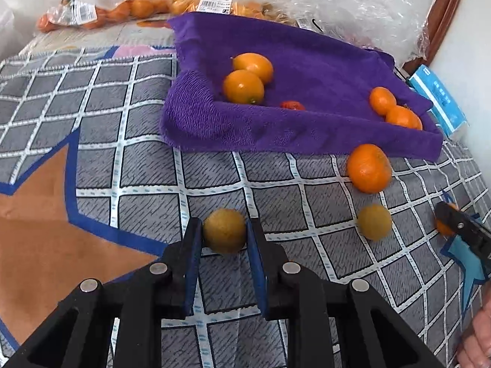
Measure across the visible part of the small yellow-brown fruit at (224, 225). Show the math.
Physical size: about 2.3 cm
Edge pixels: (224, 208), (224, 253)
Apparent size = 253 - 208 = 45 px
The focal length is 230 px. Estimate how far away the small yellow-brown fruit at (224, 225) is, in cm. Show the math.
Depth = focal length * physical size / apparent size = 230 * 2.3 / 45 = 11.8 cm
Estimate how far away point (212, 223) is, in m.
0.111
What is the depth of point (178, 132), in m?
0.148
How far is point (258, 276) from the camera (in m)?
0.079
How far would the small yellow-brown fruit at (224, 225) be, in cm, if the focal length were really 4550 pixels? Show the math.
Depth = focal length * physical size / apparent size = 4550 * 2.3 / 45 = 232.6 cm
